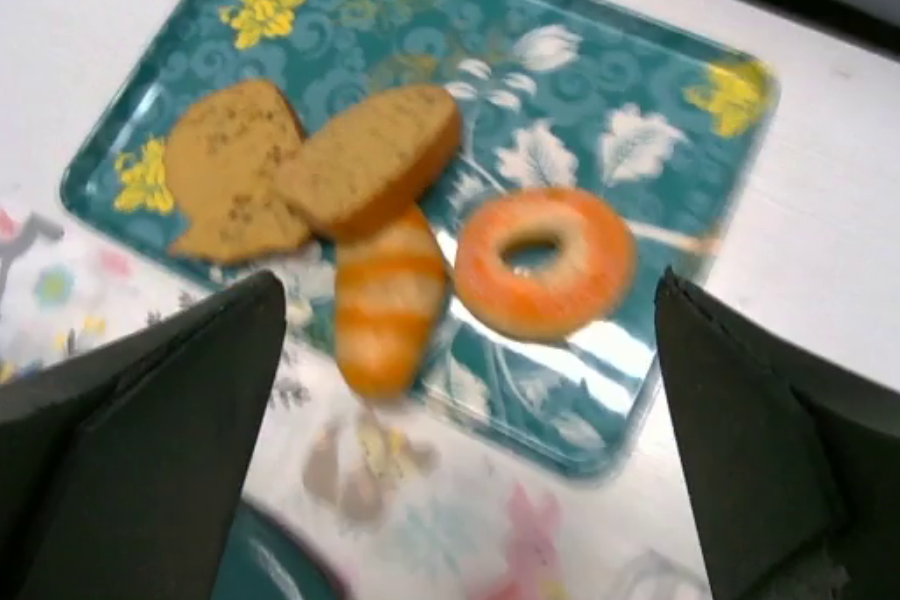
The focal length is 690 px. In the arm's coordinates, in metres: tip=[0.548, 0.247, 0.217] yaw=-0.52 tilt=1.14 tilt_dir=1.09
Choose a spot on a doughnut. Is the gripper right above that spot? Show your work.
Doughnut: at (546, 302)
Where the gripper would land: (520, 344)
Error right in the image ~ 0.013 m
Error up in the image ~ 0.016 m
Image right, in the arm's axes = (cos(yaw), sin(yaw)) = (cos(-0.52), sin(-0.52)) = (0.868, -0.497)
Image up, in the arm's axes = (-sin(yaw), cos(yaw)) = (0.497, 0.868)
Move = error right * image right + error up * image up = 0.013 * (0.868, -0.497) + 0.016 * (0.497, 0.868) = (0.019, 0.007) m
New position = tip + move = (0.548, 0.247) + (0.019, 0.007) = (0.567, 0.254) m
Distance to move = sqrt(0.019**2 + 0.007**2) = 0.02025 m
Lined up (within 0.02 m)? 0.02025 >= 0.02, so no
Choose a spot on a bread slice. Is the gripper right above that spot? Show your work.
Bread slice: at (367, 165)
Where the gripper would land: (520, 344)
Error right in the image ~ -0.066 m
Error up in the image ~ 0.075 m
Image right, in the arm's axes = (cos(yaw), sin(yaw)) = (cos(-0.52), sin(-0.52)) = (0.868, -0.497)
Image up, in the arm's axes = (-sin(yaw), cos(yaw)) = (0.497, 0.868)
Move = error right * image right + error up * image up = -0.066 * (0.868, -0.497) + 0.075 * (0.497, 0.868) = (-0.020, 0.098) m
New position = tip + move = (0.548, 0.247) + (-0.020, 0.098) = (0.528, 0.345) m
Distance to move = sqrt((-0.020)**2 + 0.098**2) = 0.100 m
Lined up (within 0.02 m)? 0.100 >= 0.02, so no
